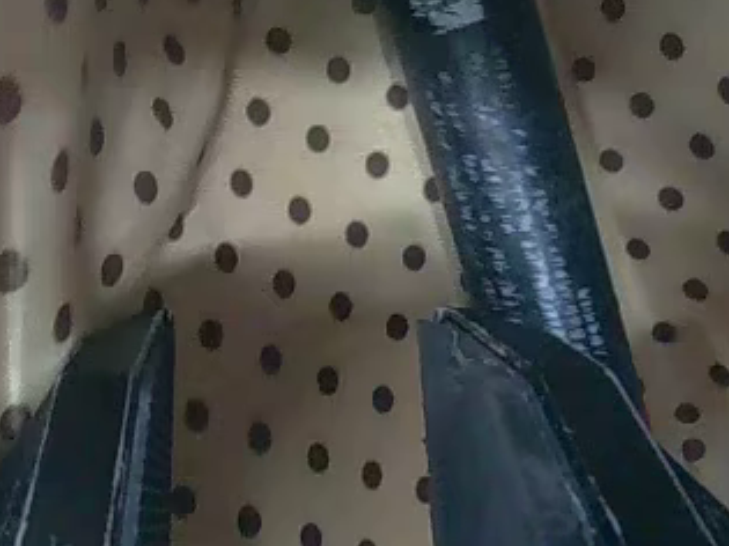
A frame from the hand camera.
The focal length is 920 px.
### Could you estimate how far the point at (160, 114) is from the camera? Measure in centimeters. Use a full sentence.
Relative to the camera, the point at (160, 114) sits at a depth of 10.5 cm.

### Could you estimate how far the point at (302, 151) is from the camera? Measure in centimeters. Tell me briefly.
The scene depth at the point at (302, 151) is 12.1 cm.

### Estimate the camera's range to the point at (102, 257). Measure in centimeters. Use a full sentence.
The distance from the camera to the point at (102, 257) is 9.3 cm.

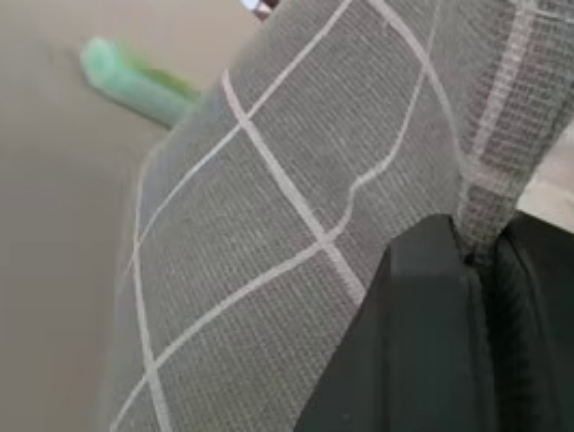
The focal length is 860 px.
### Could you estimate how far the point at (206, 359) is from the camera? Measure in centimeters. Use a full sentence.
Relative to the camera, the point at (206, 359) sits at a depth of 13.0 cm.

### Could you estimate how far the point at (309, 81) is from the camera? Measure in centimeters. Tell me briefly.
The scene depth at the point at (309, 81) is 15.2 cm.

### Estimate the camera's range to the point at (210, 260). Measure in centimeters. Use a full sentence.
The distance from the camera to the point at (210, 260) is 14.4 cm.

